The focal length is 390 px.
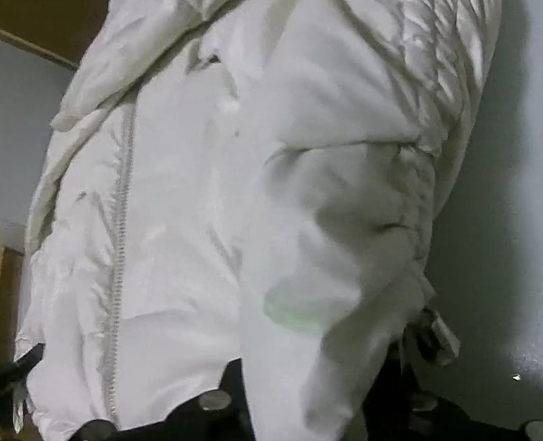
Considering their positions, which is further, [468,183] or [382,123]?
[468,183]

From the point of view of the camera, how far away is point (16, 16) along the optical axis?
84.6 cm

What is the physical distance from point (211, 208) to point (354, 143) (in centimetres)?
9.3

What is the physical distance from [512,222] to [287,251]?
0.272ft

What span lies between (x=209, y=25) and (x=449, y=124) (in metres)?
0.177

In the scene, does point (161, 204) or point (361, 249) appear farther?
point (161, 204)

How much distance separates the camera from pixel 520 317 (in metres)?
0.103

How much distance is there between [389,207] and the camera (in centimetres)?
8.8

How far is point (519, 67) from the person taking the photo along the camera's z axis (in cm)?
11.7

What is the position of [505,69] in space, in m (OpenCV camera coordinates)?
(0.087, -0.059, 0.122)

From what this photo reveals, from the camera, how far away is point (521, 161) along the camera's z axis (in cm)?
11.3

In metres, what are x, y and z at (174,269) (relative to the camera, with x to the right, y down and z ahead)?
(-0.046, 0.023, 0.181)

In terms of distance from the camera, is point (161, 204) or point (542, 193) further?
point (161, 204)

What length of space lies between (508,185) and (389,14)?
2.72 inches

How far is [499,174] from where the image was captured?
0.390 feet

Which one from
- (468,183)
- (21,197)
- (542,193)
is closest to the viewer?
(542,193)

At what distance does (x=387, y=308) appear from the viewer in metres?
0.081

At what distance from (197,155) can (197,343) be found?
9.2 centimetres

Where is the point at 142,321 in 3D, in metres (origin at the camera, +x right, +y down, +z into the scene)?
(-0.067, 0.051, 0.188)

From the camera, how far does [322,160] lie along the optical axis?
9.1 cm

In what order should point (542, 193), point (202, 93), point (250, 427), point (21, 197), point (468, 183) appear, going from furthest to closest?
point (21, 197), point (202, 93), point (468, 183), point (542, 193), point (250, 427)

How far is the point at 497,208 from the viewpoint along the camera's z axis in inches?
4.63

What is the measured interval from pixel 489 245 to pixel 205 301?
0.111 metres
